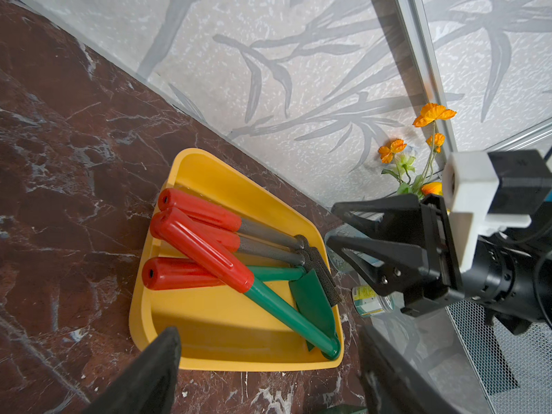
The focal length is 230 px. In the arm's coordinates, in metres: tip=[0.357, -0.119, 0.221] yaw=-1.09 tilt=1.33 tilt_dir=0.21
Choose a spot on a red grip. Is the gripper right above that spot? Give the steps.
Red grip: at (200, 209)
Where the gripper would land: (90, 387)
Offset right in the picture ≈ 0.012 m
Offset up in the picture ≈ 0.142 m
Picture right, in the arm's axes = (cos(yaw), sin(yaw)) = (cos(-1.09), sin(-1.09)) = (0.462, -0.887)
Picture up, in the arm's axes = (-sin(yaw), cos(yaw)) = (0.887, 0.462)
Move = offset right * picture right + offset up * picture up = 0.012 * (0.462, -0.887) + 0.142 * (0.887, 0.462) = (0.131, 0.055) m
Goal = tip + move = (0.357, -0.119) + (0.131, 0.055) = (0.488, -0.064) m
Length of the move = sqrt(0.131^2 + 0.055^2) = 0.142 m
Lined up (within 0.02 m)? 0.142 >= 0.02, so no
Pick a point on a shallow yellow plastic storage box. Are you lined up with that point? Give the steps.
Shallow yellow plastic storage box: at (232, 338)
Where the gripper would land: (90, 387)
Offset right in the picture ≈ 0.149 m
Offset up in the picture ≈ 0.063 m
Picture right, in the arm's axes = (cos(yaw), sin(yaw)) = (cos(-1.09), sin(-1.09)) = (0.462, -0.887)
Picture up, in the arm's axes = (-sin(yaw), cos(yaw)) = (0.887, 0.462)
Move = offset right * picture right + offset up * picture up = 0.149 * (0.462, -0.887) + 0.063 * (0.887, 0.462) = (0.125, -0.103) m
Goal = tip + move = (0.357, -0.119) + (0.125, -0.103) = (0.482, -0.222) m
Length of the move = sqrt(0.125^2 + (-0.103)^2) = 0.162 m
Lined up (within 0.02 m)? 0.162 >= 0.02, so no
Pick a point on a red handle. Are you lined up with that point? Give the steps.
Red handle: at (165, 272)
Where the gripper would land: (90, 387)
Offset right in the picture ≈ -0.005 m, after correcting for the viewing angle (in raw pixels, the point is right of the landing spot)
Offset up in the picture ≈ 0.066 m
Picture right, in the arm's axes = (cos(yaw), sin(yaw)) = (cos(-1.09), sin(-1.09)) = (0.462, -0.887)
Picture up, in the arm's axes = (-sin(yaw), cos(yaw)) = (0.887, 0.462)
Move = offset right * picture right + offset up * picture up = -0.005 * (0.462, -0.887) + 0.066 * (0.887, 0.462) = (0.056, 0.035) m
Goal = tip + move = (0.357, -0.119) + (0.056, 0.035) = (0.413, -0.084) m
Length of the move = sqrt(0.056^2 + 0.035^2) = 0.066 m
Lined up (within 0.02 m)? 0.066 >= 0.02, so no
